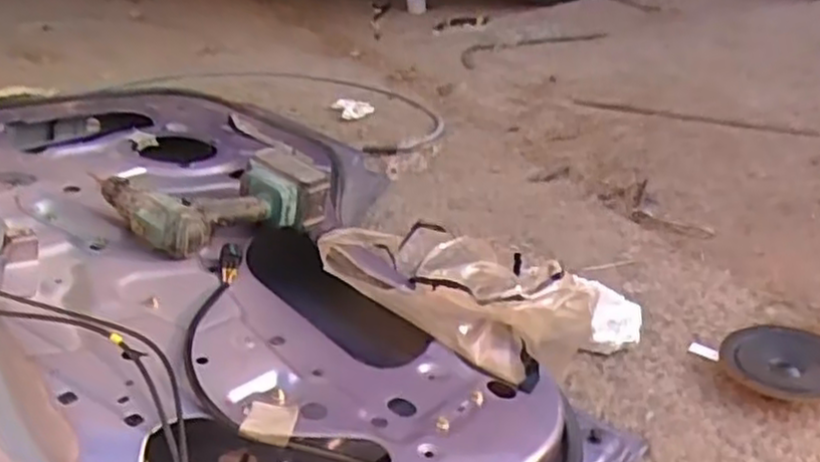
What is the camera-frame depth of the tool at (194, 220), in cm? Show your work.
Edge pixels: (115, 210), (329, 177)
True span across the line of sight ≈ 26.9 cm
Span in the image = √((329 − 115)² + (210 − 177)²) = 217 px
Focal length ≈ 770 px
Depth = focal length × true span / span in the image = 770 × 26.9 / 217 = 95.5 cm
